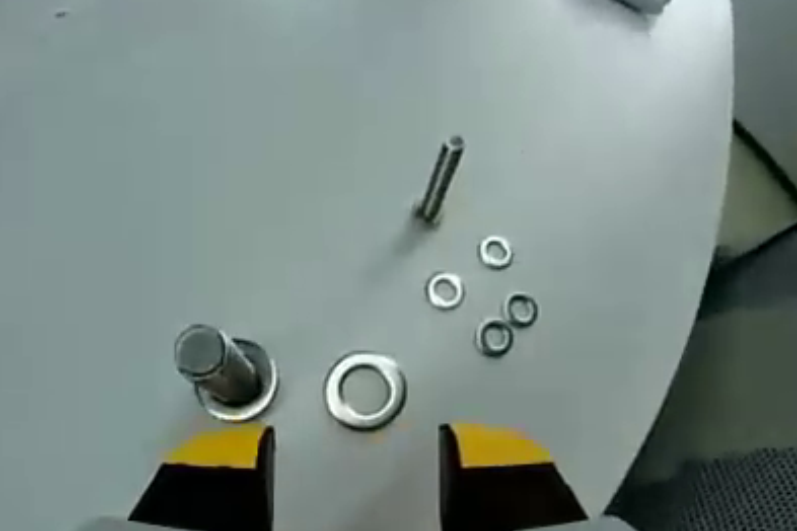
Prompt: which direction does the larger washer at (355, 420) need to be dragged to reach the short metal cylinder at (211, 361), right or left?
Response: left

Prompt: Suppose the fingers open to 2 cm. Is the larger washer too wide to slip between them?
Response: yes

